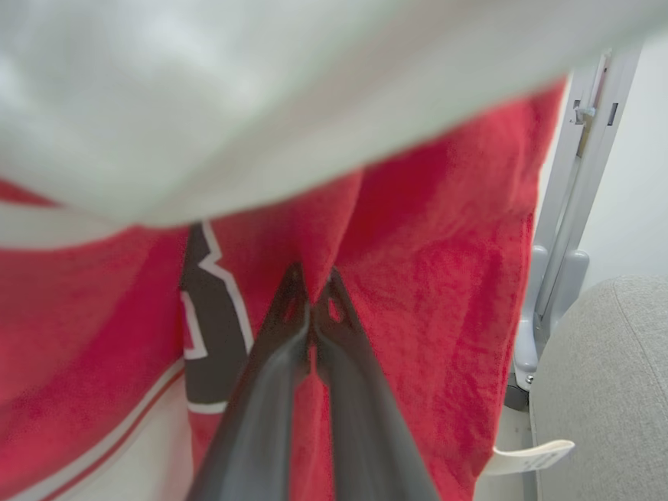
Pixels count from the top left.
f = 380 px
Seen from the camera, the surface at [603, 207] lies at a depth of 683 millimetres.
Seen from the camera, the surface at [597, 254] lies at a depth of 720 millimetres.
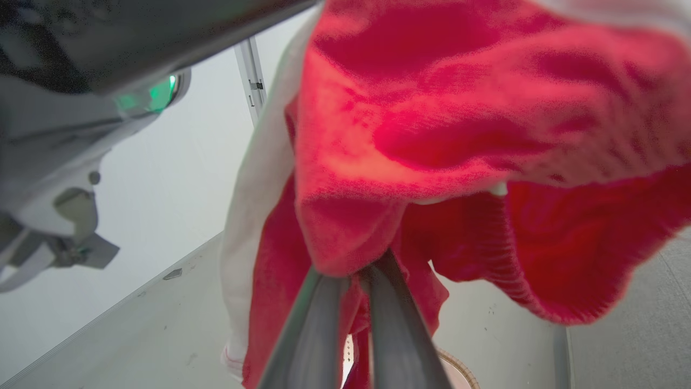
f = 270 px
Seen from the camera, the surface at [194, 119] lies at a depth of 729 millimetres.
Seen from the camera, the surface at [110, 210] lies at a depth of 605 millimetres.
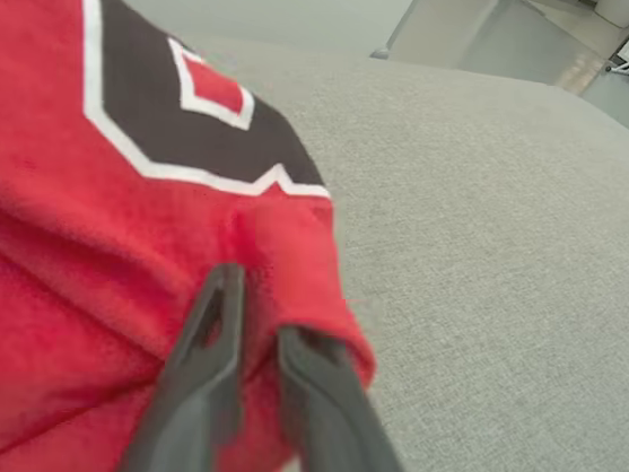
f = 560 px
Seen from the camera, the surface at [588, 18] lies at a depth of 4089 millimetres.
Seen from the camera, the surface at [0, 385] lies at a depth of 89 millimetres.
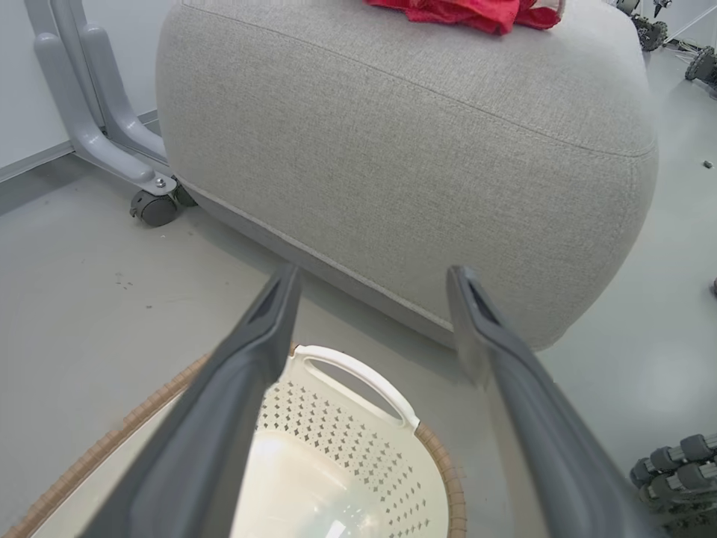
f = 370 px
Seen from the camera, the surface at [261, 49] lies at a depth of 342 millimetres.
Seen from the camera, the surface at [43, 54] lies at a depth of 483 millimetres.
